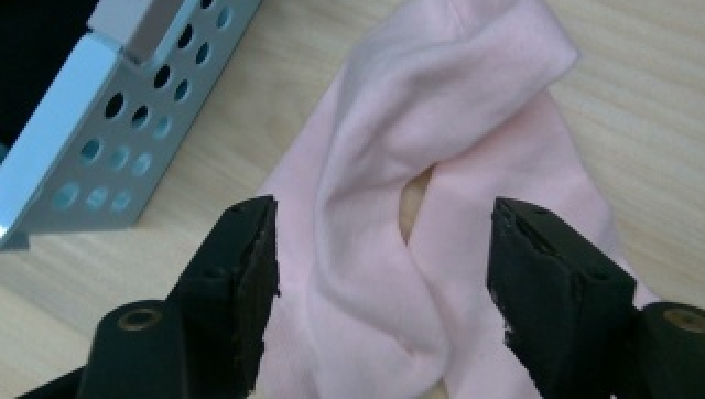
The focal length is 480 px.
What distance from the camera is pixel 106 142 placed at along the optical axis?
0.463ft

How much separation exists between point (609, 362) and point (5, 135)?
0.199 m

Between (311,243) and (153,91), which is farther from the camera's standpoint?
(311,243)

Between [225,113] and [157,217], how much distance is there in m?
0.049

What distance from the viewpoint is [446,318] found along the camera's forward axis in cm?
17.7

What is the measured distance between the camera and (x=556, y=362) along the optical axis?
74 millimetres

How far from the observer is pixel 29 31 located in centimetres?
16.6

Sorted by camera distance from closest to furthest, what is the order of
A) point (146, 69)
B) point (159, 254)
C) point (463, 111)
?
point (146, 69) → point (463, 111) → point (159, 254)

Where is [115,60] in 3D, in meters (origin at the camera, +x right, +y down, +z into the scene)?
(-0.054, -0.031, 0.107)

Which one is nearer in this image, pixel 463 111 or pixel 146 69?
pixel 146 69

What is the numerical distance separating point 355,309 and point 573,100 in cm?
11.2

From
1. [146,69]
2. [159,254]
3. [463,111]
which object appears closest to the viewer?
[146,69]

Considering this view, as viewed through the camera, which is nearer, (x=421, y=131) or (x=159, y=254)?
(x=421, y=131)

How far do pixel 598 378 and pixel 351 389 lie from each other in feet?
0.396

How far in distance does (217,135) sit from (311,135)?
38mm

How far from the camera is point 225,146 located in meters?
0.188

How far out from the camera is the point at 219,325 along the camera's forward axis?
2.76 inches

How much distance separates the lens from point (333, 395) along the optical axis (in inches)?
7.02

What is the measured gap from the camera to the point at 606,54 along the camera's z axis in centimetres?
18.0

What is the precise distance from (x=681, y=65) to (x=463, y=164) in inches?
3.48

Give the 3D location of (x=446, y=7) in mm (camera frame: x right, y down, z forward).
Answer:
(34, -69, 174)

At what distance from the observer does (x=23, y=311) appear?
190 mm

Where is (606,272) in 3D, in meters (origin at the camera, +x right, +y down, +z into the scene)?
(0.038, 0.011, 0.072)
